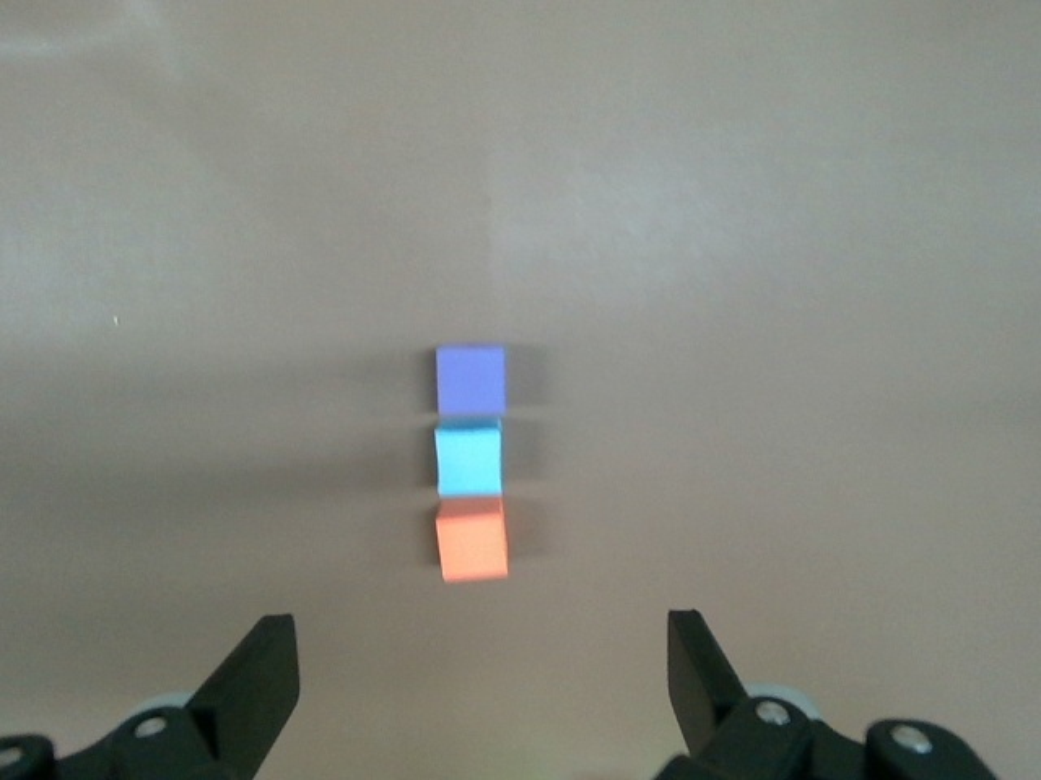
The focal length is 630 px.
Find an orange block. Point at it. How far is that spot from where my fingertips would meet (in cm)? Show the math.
Where the fingertips would meet: pixel (483, 621), depth ≈ 16.4 cm
Orange block: pixel (472, 524), depth ≈ 60.6 cm
Ahead = object depth - fingertip depth = 60.6 - 16.4 = 44.2 cm
Right of the fingertips ≈ -3.9 cm
Down from the fingertips ≈ 6.7 cm
Distance = sqrt(ahead^2 + right^2 + down^2) = sqrt(44.2^2 + (-3.9)^2 + 6.7^2) = 44.9 cm
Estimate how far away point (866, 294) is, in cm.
62.4
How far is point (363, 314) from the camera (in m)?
0.619
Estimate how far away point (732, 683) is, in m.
0.113
